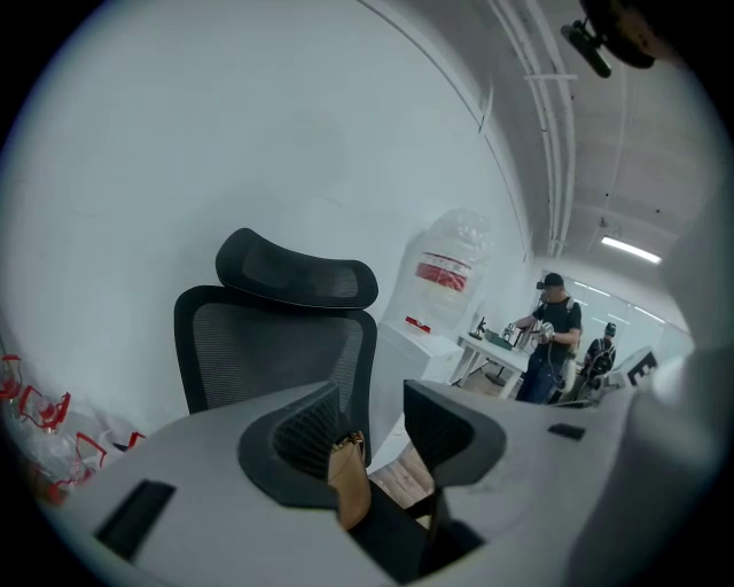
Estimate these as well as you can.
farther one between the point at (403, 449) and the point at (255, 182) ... point at (403, 449)
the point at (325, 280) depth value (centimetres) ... 42
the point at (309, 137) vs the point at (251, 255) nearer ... point at (251, 255)
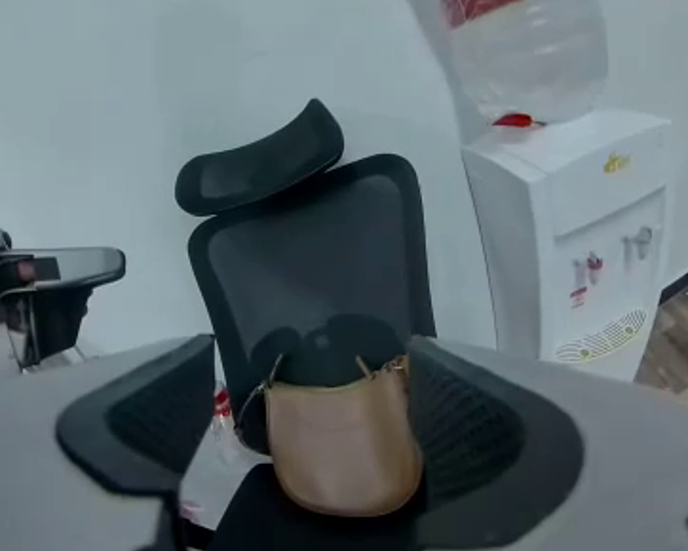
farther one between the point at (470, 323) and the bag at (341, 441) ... point at (470, 323)
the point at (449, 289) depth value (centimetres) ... 78
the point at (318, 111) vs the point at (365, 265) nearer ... point at (318, 111)
